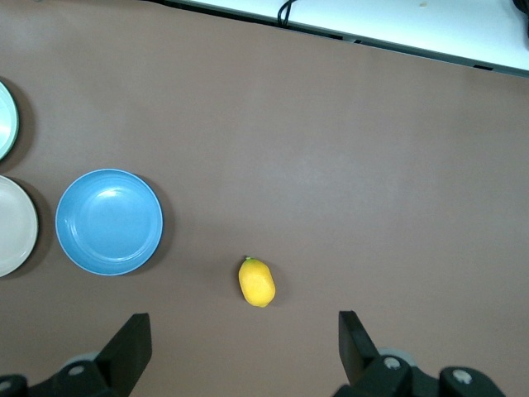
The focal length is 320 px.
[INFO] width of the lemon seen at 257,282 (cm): 6.2
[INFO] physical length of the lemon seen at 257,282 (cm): 9.4
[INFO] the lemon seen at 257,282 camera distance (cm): 55.6
